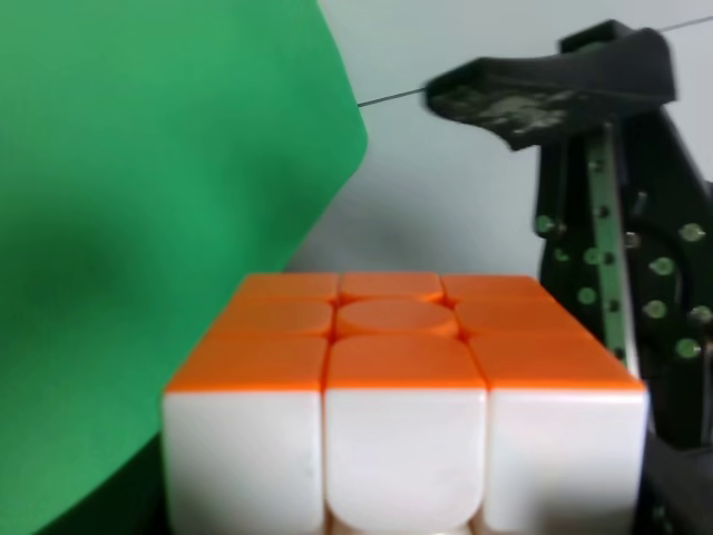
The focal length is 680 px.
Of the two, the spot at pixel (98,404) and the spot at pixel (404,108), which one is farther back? the spot at pixel (404,108)
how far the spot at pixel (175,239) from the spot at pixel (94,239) 6.9 cm
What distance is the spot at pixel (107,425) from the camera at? 42.7 cm
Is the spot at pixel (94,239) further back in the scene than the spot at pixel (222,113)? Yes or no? no
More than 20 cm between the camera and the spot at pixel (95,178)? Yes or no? yes
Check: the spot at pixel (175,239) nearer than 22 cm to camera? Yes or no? no
